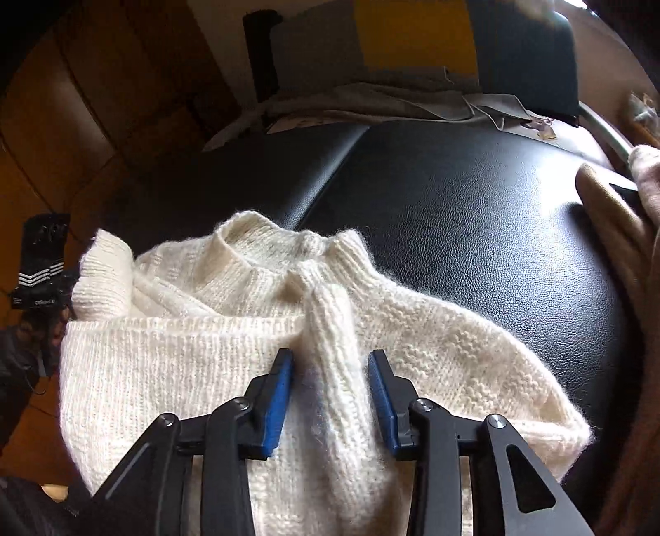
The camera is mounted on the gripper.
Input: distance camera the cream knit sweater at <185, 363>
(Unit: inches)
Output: 5 in
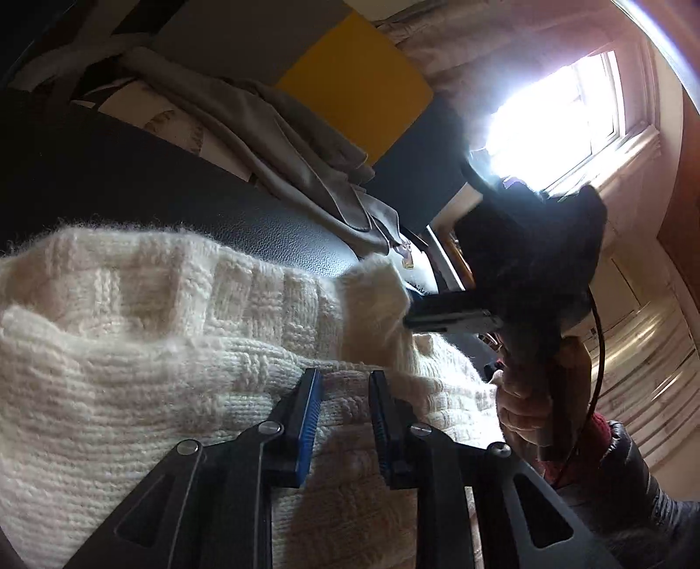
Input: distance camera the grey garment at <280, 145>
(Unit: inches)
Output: 18 in
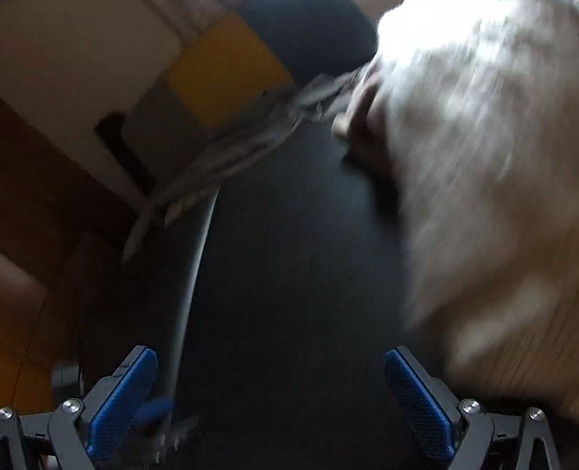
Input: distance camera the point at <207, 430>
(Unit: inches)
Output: 8 in
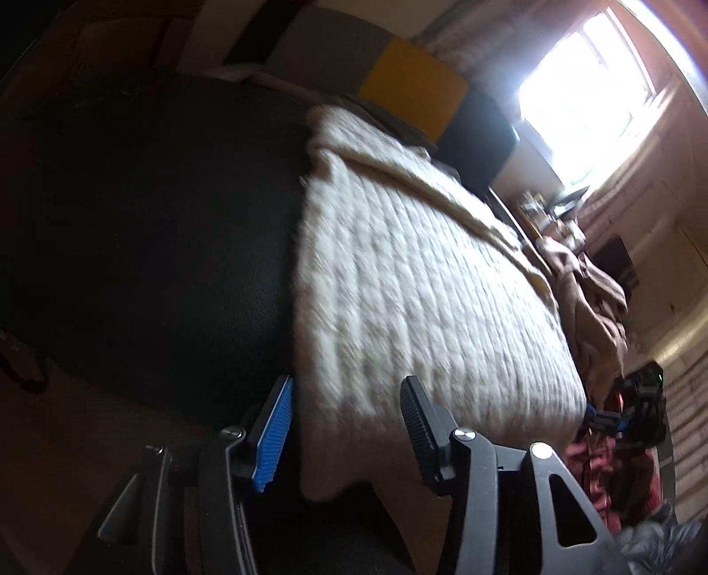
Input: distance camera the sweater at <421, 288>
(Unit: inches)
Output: 7 in
